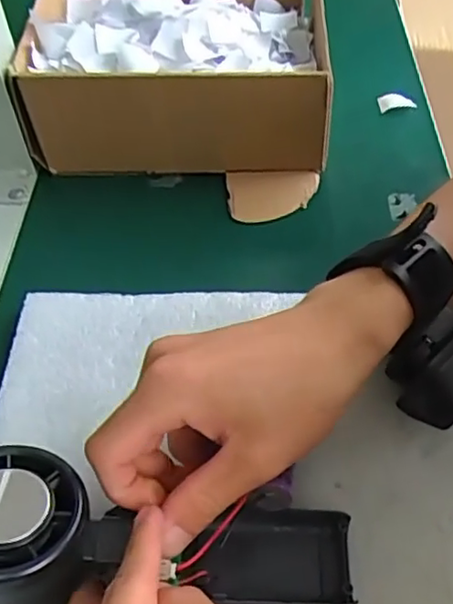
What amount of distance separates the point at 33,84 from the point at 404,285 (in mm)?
269

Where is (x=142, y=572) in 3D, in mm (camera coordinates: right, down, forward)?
(-29, 93, 203)

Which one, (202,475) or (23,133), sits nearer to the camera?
(202,475)

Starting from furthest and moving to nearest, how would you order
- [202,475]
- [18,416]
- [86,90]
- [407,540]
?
[86,90]
[18,416]
[407,540]
[202,475]

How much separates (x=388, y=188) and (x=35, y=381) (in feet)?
0.89

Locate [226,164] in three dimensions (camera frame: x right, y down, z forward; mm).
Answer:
(2, -93, 448)

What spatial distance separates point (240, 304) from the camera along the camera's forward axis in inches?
14.01

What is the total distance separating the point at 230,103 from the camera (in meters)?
0.41

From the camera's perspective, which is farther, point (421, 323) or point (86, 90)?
point (86, 90)

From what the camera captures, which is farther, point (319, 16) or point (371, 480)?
point (319, 16)

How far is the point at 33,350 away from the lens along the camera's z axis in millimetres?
340

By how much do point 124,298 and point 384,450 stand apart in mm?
171

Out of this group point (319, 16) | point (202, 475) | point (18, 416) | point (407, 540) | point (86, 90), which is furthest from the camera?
point (319, 16)

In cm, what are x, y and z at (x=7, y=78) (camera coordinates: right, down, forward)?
(-13.1, -13.3, 41.2)

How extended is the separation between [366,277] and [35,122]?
0.26m

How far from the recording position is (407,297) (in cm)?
27.2

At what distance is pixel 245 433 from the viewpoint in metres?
0.23

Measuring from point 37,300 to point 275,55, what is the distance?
254mm

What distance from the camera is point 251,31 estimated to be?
49.5 centimetres

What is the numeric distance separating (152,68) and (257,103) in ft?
0.25

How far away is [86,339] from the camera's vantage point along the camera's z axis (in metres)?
0.34

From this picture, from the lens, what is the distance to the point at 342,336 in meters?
0.25

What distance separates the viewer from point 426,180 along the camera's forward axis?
0.44 m
